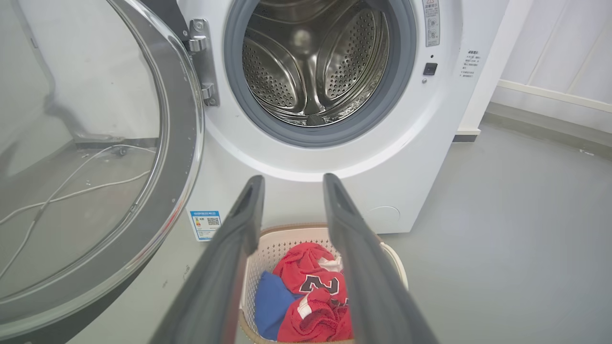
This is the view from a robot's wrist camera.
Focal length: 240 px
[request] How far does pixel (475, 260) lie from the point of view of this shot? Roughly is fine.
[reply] 65 cm
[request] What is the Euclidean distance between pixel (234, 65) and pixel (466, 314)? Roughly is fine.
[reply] 73 cm
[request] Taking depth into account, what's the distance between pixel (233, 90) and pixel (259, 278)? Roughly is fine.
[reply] 41 cm
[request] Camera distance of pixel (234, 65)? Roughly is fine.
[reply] 41 cm
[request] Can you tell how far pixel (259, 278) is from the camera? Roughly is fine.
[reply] 53 cm
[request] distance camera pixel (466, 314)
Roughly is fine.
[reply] 53 cm
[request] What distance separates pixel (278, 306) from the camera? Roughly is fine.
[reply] 46 cm
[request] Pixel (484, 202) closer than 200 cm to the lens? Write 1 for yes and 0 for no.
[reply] 1
